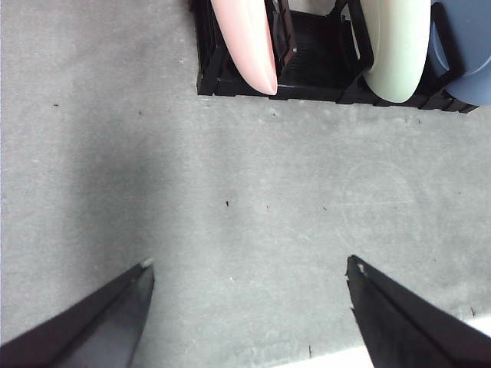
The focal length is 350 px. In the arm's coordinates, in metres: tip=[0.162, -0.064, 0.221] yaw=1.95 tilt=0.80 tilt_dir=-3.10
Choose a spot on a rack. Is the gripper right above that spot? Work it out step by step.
Rack: at (314, 62)
Where the gripper would land: (178, 304)
Offset right in the picture: about 0.139 m
Offset up in the picture: about 0.276 m
Picture right, in the arm's axes = (cos(yaw), sin(yaw)) = (cos(1.95), sin(1.95)) = (-0.370, 0.929)
Picture up, in the arm's axes = (-sin(yaw), cos(yaw)) = (-0.929, -0.370)
Move = offset right * picture right + offset up * picture up = 0.139 * (-0.370, 0.929) + 0.276 * (-0.929, -0.370) = (-0.308, 0.027) m
Target = tip + move = (0.162, -0.064) + (-0.308, 0.027) = (-0.146, -0.037) m
Length of the move = sqrt((-0.308)^2 + 0.027^2) = 0.309 m
Lined up (within 0.02 m)? 0.309 >= 0.02, so no
